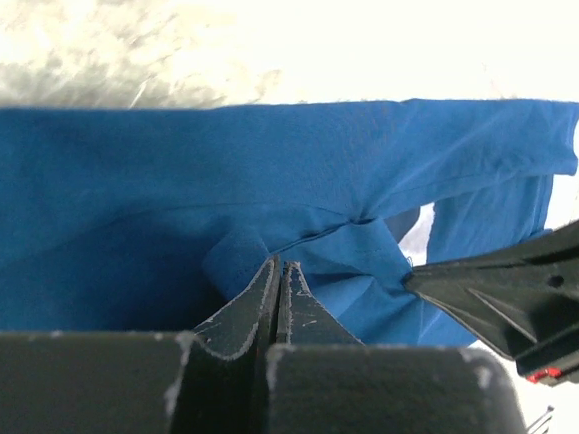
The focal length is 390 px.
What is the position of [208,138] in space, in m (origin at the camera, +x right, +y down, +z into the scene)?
(-0.036, -0.035, 0.178)

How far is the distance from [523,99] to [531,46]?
51 millimetres

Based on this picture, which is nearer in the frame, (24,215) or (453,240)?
(24,215)

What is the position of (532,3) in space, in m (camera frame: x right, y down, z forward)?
(0.223, -0.196, 0.352)

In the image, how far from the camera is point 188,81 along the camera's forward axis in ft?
0.577

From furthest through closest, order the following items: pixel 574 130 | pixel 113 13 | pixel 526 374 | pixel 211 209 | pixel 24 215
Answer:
pixel 574 130
pixel 526 374
pixel 211 209
pixel 113 13
pixel 24 215

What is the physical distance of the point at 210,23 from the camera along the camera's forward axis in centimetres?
17.6

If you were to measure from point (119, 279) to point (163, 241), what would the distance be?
0.078ft

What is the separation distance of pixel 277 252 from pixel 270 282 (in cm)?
9.5

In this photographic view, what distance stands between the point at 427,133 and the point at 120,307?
22.7 centimetres

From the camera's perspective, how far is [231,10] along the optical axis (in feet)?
0.593

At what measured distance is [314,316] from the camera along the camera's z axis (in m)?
0.090

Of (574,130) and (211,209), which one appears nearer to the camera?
(211,209)

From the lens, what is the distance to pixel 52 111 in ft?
0.464

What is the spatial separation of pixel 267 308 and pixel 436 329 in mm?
312

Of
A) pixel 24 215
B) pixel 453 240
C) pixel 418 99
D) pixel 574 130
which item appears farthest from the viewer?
pixel 574 130

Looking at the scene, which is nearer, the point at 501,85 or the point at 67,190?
the point at 67,190

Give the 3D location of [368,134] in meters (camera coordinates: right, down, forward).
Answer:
(0.049, -0.051, 0.243)

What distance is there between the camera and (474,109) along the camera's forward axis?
314mm

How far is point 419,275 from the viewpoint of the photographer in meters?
0.233

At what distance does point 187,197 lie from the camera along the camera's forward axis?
6.96 inches

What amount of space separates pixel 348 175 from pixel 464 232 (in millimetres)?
179

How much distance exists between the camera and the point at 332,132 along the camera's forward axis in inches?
8.89
